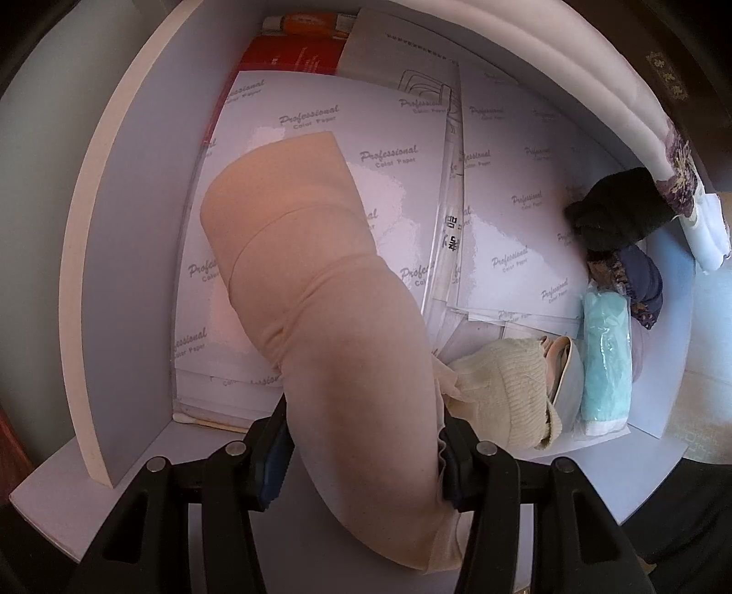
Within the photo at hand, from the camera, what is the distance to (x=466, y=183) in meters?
0.15

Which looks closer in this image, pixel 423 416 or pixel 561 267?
pixel 423 416

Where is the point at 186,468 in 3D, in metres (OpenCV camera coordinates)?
(-0.058, 0.050, 0.069)

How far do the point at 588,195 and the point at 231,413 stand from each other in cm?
29.1

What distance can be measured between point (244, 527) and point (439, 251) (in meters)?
0.16

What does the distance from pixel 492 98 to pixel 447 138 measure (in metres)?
0.07

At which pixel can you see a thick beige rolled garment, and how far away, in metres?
(320,293), 0.097 metres

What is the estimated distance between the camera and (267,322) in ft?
0.35

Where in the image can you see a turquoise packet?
[606, 361]

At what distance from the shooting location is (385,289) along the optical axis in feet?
0.31

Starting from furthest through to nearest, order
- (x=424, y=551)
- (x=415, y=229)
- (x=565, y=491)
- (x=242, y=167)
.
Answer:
1. (x=415, y=229)
2. (x=242, y=167)
3. (x=424, y=551)
4. (x=565, y=491)

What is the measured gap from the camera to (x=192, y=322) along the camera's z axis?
0.491ft

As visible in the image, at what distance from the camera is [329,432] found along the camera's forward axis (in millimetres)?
91

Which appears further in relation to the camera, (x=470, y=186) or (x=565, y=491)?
(x=470, y=186)

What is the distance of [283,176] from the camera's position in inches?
4.41

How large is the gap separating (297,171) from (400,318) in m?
0.08

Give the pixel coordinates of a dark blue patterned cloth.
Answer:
(641, 283)

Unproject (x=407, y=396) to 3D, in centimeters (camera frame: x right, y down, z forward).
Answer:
(1.5, 2.6, 8.8)

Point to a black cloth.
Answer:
(622, 210)

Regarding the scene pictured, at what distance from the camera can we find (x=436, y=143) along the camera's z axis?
0.496ft

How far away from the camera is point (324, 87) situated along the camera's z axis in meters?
0.14
